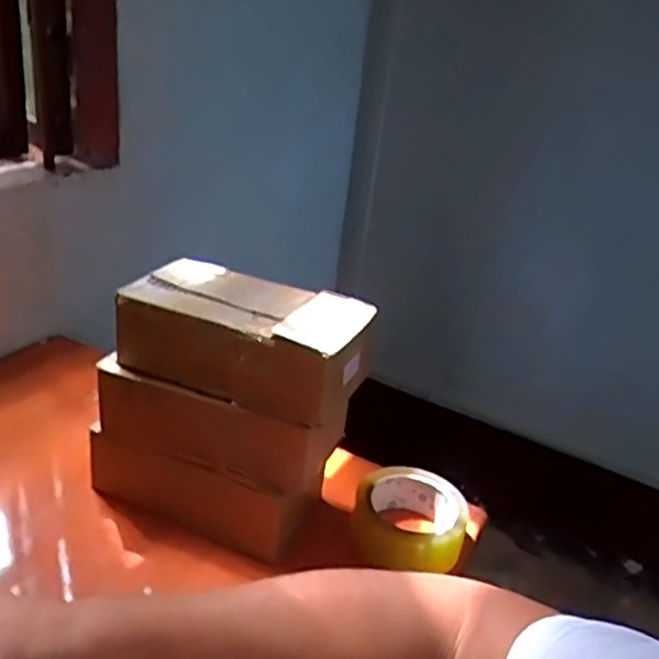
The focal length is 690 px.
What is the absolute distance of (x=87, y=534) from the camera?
2.119 feet

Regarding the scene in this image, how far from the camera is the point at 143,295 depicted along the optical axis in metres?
0.612

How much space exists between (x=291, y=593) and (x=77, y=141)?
904 millimetres

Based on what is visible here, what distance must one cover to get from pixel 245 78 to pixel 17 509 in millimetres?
554

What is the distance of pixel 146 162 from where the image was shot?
3.416 ft

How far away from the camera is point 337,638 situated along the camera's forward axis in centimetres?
33.1

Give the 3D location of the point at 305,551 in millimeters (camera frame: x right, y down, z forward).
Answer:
(-24, 229, 717)

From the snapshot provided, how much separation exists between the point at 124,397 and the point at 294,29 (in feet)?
1.376

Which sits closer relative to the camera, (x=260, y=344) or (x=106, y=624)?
(x=106, y=624)

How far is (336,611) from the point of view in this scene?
34.3 cm

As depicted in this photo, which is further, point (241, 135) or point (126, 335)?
point (241, 135)

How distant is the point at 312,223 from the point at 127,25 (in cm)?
36.0

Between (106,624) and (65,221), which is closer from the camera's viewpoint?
(106,624)

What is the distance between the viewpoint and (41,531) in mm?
658

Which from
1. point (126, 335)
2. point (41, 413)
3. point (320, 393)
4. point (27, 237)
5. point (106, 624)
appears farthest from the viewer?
point (27, 237)

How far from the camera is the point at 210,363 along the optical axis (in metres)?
0.598

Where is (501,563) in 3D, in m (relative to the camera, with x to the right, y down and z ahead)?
(0.446, 0.606, 1.799)

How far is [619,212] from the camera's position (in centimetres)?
48.1

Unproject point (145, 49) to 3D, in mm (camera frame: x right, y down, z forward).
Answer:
(-245, -375, 928)

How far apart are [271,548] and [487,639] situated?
32.2 cm

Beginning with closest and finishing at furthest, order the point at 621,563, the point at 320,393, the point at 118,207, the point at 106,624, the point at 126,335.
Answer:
the point at 106,624 → the point at 320,393 → the point at 126,335 → the point at 118,207 → the point at 621,563

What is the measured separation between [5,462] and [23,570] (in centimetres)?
13.8

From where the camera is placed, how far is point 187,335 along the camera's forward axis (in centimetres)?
60.0
